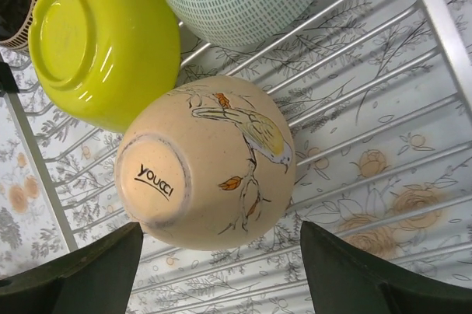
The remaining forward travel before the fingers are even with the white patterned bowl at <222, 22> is 9.3 cm.
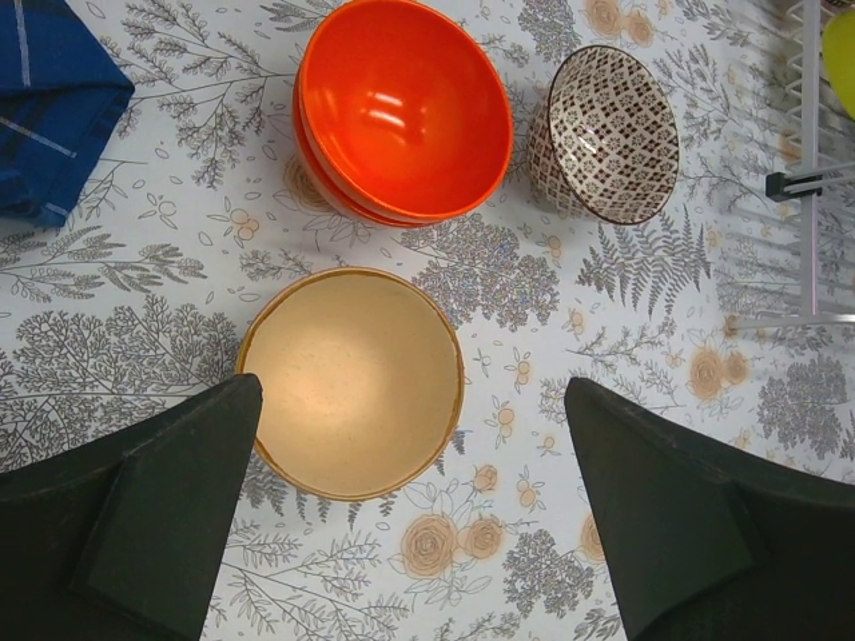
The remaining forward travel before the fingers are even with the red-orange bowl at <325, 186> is 13.4 cm.
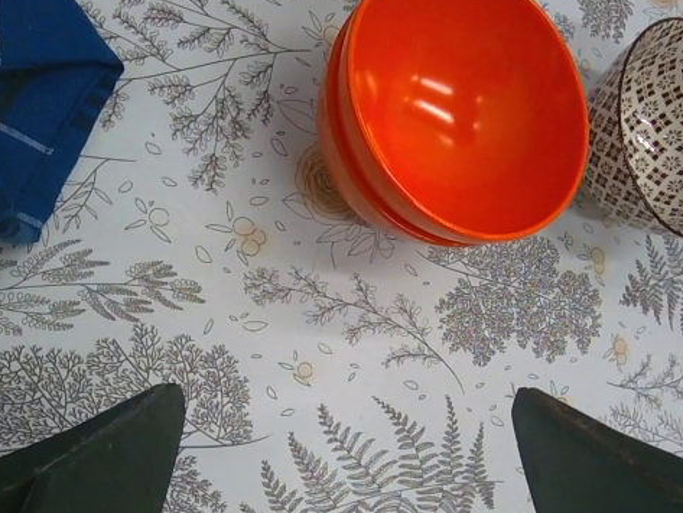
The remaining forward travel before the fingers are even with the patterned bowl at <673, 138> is 23.3 cm.
